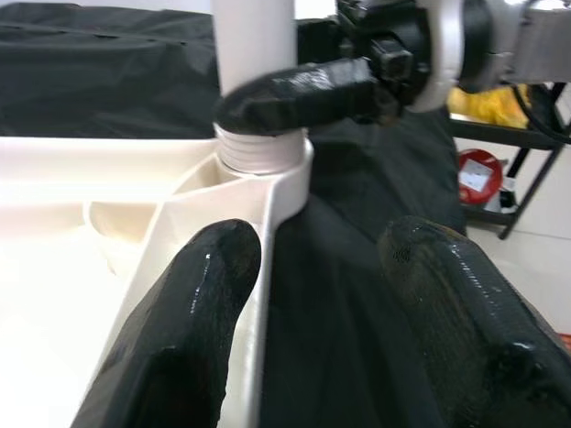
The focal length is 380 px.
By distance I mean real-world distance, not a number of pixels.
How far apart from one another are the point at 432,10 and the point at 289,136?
9.3cm

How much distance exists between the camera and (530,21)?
0.192 metres

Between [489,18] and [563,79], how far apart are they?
0.206 ft

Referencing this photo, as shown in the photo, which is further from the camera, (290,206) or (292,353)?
(290,206)

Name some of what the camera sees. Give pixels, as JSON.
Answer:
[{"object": "dark rack", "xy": [531, 147]}]

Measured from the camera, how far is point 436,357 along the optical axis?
7.1 centimetres

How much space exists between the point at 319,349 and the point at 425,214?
11.4 cm

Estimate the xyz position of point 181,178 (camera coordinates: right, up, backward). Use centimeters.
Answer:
(-6.4, 2.2, -23.0)

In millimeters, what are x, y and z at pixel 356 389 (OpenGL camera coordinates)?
(29, -72, -153)

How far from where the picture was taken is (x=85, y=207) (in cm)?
20.0

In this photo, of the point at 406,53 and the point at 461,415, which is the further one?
the point at 406,53

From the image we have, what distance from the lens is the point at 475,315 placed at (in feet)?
0.198

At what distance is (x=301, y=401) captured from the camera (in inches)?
5.90

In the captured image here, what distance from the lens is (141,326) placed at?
6.1 centimetres

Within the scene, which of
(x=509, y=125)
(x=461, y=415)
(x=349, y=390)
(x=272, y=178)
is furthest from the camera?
(x=509, y=125)

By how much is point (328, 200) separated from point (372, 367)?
11.2 centimetres

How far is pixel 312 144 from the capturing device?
0.935ft

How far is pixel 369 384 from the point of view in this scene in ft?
0.504
